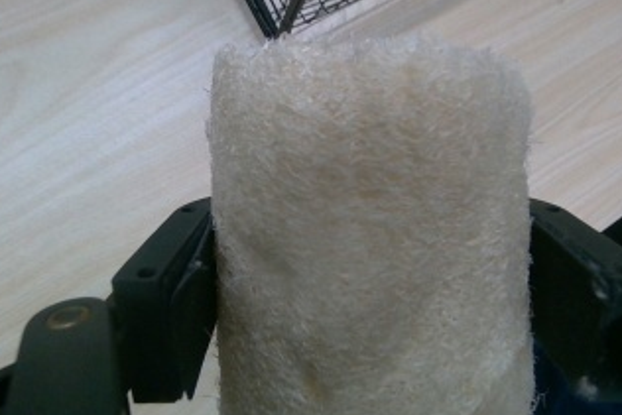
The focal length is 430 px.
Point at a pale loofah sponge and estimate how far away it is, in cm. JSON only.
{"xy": [369, 130], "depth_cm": 6.5}
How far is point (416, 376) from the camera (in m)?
0.069
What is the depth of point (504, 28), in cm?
26.2
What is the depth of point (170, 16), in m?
0.216
